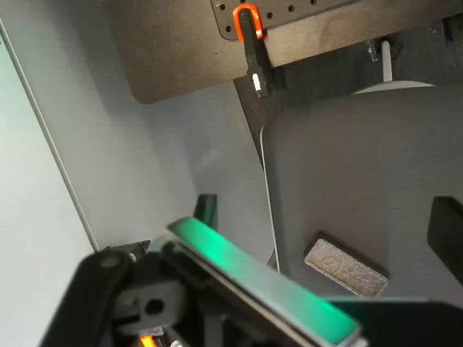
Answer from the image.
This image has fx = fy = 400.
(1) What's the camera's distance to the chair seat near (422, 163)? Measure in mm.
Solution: 569 mm
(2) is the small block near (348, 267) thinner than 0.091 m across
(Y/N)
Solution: Y
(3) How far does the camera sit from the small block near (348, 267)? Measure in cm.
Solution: 61.2 cm
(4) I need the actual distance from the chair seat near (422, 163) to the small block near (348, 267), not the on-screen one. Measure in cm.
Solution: 19.3 cm
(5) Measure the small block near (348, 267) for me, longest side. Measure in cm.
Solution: 13.3 cm
